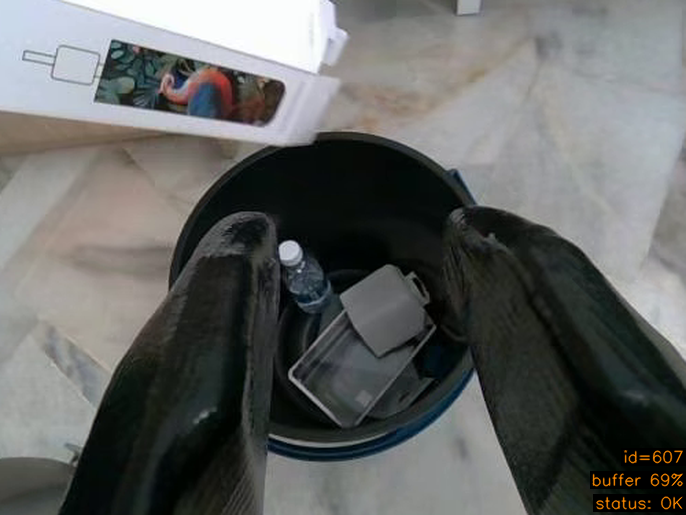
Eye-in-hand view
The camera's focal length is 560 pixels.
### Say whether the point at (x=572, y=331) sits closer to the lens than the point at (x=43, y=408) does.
Yes.

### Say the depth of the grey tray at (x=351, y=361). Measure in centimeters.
74.8 cm.

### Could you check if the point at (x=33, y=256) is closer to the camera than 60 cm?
No.

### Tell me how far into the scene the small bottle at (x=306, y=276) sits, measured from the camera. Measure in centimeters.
70.7 cm.

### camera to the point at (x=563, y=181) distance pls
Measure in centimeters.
84.4 cm.

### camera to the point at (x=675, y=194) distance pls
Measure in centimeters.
82.3 cm.

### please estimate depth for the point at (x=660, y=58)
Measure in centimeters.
90.9 cm.

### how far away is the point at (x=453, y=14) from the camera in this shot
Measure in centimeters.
98.3 cm.

